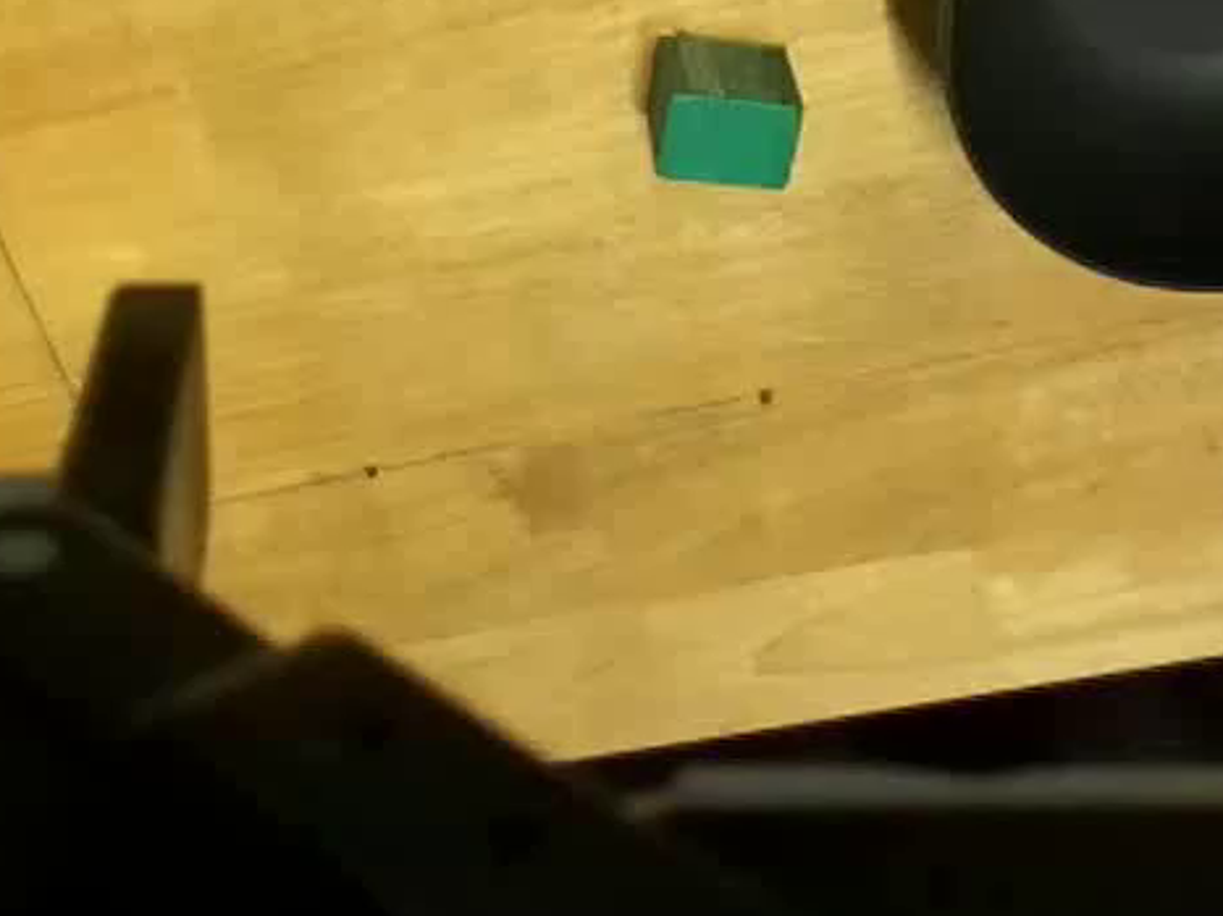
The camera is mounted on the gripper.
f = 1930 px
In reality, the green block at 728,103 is 4 centimetres wide.
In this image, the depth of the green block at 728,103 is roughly 54 centimetres.
